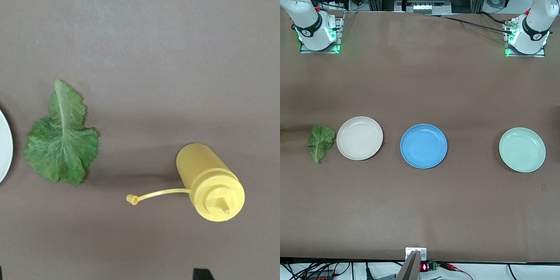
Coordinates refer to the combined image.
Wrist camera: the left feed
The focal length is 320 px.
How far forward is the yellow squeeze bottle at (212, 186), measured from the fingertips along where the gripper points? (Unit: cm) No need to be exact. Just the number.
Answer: 22
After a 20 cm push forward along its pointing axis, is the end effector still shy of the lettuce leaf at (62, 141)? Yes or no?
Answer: Yes
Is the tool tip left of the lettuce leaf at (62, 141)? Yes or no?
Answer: No
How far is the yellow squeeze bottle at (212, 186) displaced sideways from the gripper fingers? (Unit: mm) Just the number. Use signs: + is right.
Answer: +120
